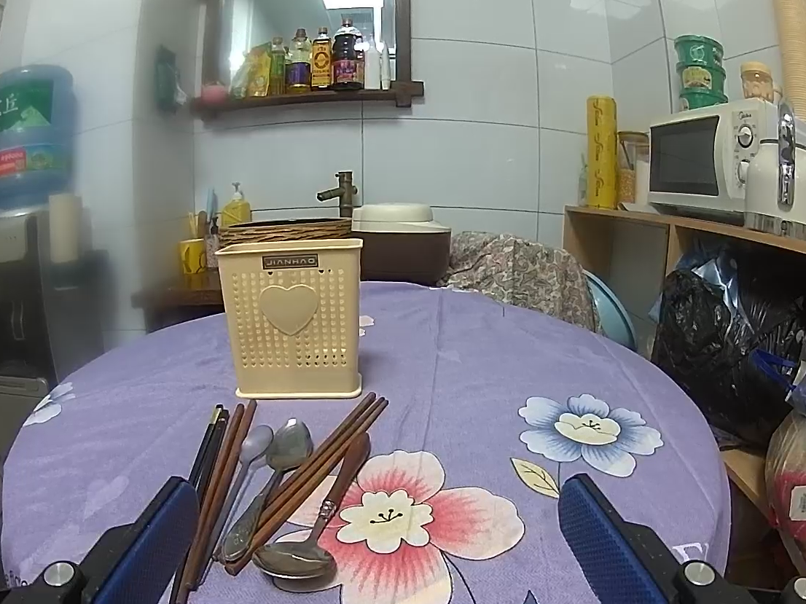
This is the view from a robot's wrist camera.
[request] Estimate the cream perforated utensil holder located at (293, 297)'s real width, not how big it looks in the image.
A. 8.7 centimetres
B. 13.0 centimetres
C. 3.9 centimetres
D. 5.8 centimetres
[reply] B.
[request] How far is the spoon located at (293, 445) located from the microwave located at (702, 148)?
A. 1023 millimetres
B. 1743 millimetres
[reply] A.
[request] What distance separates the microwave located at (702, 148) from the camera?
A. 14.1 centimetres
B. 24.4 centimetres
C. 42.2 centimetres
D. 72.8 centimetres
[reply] D.
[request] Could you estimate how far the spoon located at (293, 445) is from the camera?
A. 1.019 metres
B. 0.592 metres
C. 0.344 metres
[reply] C.
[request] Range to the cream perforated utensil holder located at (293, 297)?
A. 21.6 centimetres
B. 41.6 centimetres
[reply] B.
